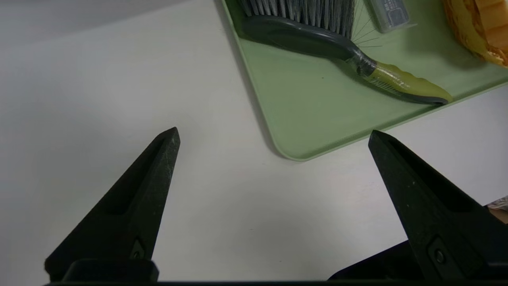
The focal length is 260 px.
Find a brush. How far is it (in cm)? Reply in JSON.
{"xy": [304, 26], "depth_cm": 26.7}
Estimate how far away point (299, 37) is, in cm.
27.7
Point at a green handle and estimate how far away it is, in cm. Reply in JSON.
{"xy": [410, 86], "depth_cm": 29.8}
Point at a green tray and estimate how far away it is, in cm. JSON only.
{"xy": [323, 110], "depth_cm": 31.3}
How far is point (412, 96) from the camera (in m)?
0.305
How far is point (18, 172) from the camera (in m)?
0.270
